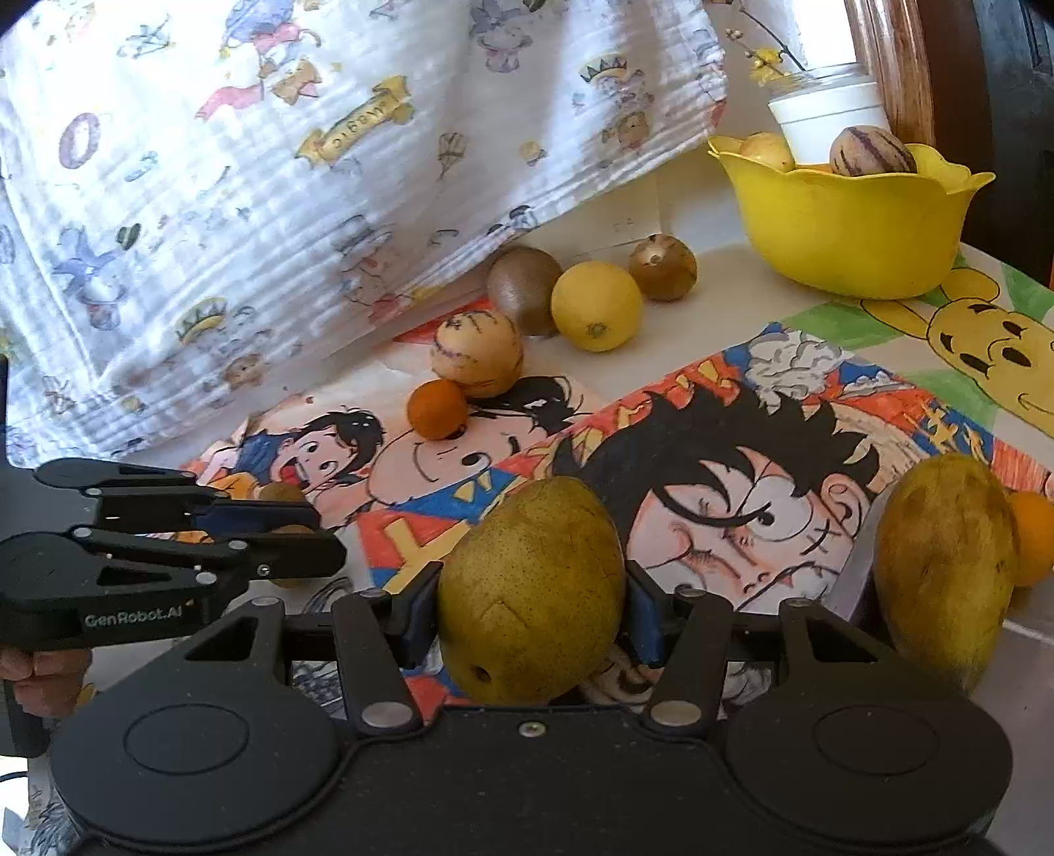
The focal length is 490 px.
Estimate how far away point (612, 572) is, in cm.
11.4
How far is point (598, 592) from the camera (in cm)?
10.9
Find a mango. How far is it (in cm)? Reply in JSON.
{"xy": [944, 567], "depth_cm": 9.3}
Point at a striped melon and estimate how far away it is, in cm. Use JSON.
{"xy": [477, 351], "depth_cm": 25.3}
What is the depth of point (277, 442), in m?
0.30
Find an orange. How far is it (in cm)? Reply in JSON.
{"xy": [437, 408], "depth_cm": 25.1}
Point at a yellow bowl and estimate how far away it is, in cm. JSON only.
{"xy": [850, 222], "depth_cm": 21.5}
